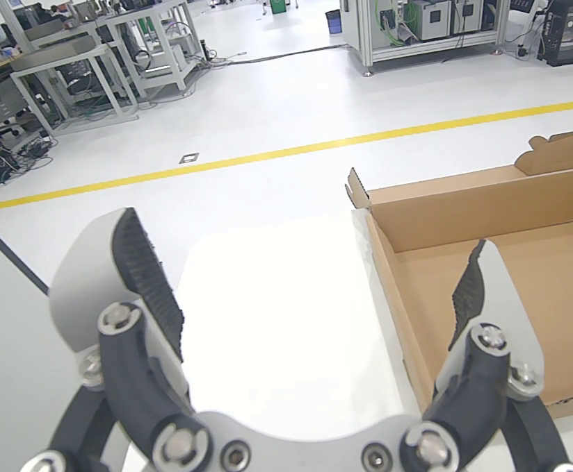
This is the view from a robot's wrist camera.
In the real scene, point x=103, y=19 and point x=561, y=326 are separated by 4.0 metres, point to point.
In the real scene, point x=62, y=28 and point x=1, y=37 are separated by 0.6 metres, point to point.
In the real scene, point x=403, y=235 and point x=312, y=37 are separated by 4.6 metres, point to point.
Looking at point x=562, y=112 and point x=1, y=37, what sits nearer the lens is point x=562, y=112.
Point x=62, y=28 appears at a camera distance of 3.4 metres.
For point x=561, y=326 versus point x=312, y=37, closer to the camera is point x=561, y=326.
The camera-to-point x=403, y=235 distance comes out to 0.4 metres.
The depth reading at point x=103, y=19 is 3.1 metres.
